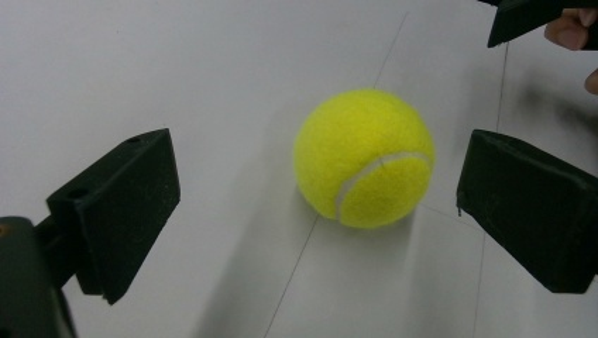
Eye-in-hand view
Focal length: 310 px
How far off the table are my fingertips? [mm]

67

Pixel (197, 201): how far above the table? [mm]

0

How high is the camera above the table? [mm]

156

